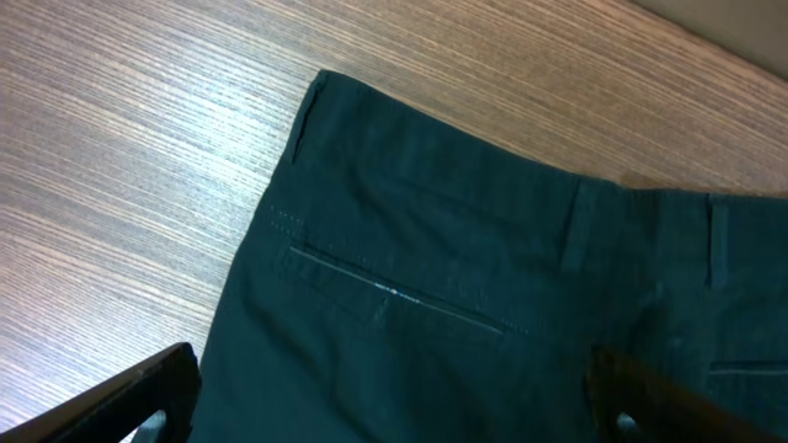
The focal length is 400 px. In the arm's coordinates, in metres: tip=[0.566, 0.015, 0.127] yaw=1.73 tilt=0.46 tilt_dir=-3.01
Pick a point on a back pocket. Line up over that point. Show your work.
Back pocket: at (406, 307)
Going straight down, the gripper lands at: (390, 284)
Gap right in the image ≈ 0.009 m
Gap up in the image ≈ -0.013 m
Image right, in the arm's axes = (cos(yaw), sin(yaw)) = (cos(1.73), sin(1.73)) = (-0.159, 0.987)
Image up, in the arm's axes = (-sin(yaw), cos(yaw)) = (-0.987, -0.159)
Move = gap right * image right + gap up * image up = 0.009 * (-0.159, 0.987) + (-0.013) * (-0.987, -0.159) = (0.011, 0.011) m
New position = tip + move = (0.566, 0.015) + (0.011, 0.011) = (0.577, 0.026) m
Length of the move = sqrt(0.011^2 + 0.011^2) = 0.016 m
Lined up already (within 0.02 m)? 0.016 < 0.02, so yes
